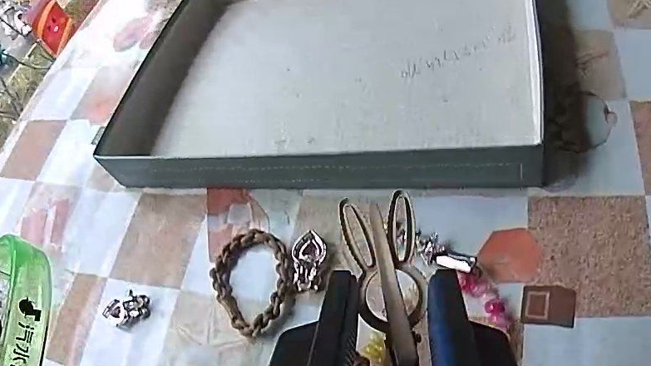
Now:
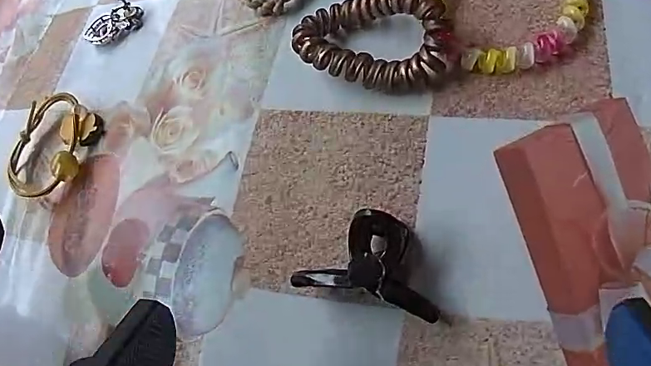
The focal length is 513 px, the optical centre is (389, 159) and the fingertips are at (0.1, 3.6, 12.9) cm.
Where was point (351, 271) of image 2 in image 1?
out of view
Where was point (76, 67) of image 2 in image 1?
[98, 339]
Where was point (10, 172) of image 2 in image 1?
out of view
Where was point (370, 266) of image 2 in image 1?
out of view
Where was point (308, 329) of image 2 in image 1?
out of view
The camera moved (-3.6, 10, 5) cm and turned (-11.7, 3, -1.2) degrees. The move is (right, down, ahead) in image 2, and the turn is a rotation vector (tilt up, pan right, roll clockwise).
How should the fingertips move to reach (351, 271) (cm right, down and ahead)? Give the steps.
In image 1: out of view, so can't triangulate
Depth by eye: about 14.0 cm
Right of the camera = (x - centre x) * depth / focal length = (351 - 389) * 14.0 / 513 = -1.0 cm
Down from the camera = (y - centre y) * depth / focal length = (271 - 159) * 14.0 / 513 = 3.1 cm
Offset = (right, down, depth) - fingertips = (-1.0, 3.1, 14.0) - (0.1, 3.6, 12.9) = (-1.1, -0.5, 1.1) cm
If I closed now, would that point be between the fingertips? maybe
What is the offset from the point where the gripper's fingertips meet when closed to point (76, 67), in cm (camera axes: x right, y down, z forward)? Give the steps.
In image 1: (98, 339)
Lens distortion: too large to triangulate
Depth by eye: about 22.6 cm
Right of the camera: about -16.1 cm
Down from the camera: about -4.8 cm
Offset = (right, down, depth) - fingertips = (-16.1, -4.8, 22.6) - (0.1, 3.6, 12.9) = (-16.2, -8.4, 9.7) cm
If I closed now, would that point be between the fingertips? no
